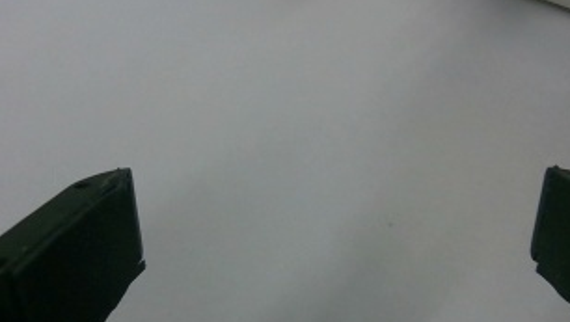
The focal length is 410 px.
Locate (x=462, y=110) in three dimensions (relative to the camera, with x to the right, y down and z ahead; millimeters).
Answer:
(103, -29, 229)

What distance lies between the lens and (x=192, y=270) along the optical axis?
182mm

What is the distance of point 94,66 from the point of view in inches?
10.68

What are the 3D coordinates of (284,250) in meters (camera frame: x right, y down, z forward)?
(0.000, 0.041, 0.185)

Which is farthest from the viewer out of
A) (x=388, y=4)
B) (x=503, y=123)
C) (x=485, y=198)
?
(x=388, y=4)

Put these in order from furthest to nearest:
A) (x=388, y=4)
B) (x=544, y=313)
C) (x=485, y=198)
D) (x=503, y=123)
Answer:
(x=388, y=4)
(x=503, y=123)
(x=485, y=198)
(x=544, y=313)

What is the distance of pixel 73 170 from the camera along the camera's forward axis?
21.9cm

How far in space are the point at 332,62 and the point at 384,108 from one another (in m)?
0.05

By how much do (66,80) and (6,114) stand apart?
3.9 centimetres

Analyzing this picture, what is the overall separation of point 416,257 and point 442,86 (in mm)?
116

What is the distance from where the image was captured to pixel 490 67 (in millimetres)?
249

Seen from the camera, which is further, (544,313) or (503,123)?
(503,123)

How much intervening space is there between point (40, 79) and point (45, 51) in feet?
0.10

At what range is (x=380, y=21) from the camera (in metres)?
0.29

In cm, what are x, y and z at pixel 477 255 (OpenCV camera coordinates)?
(8.6, 4.3, 17.7)

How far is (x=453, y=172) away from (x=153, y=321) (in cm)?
15.7

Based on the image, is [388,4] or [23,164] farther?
[388,4]

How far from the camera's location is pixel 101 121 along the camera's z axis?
0.24 metres

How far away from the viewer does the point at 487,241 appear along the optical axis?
0.18m

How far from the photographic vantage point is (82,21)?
0.30 meters

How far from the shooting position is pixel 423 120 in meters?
0.23

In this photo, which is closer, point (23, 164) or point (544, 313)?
point (544, 313)

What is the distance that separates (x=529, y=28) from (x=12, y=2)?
1.275 feet
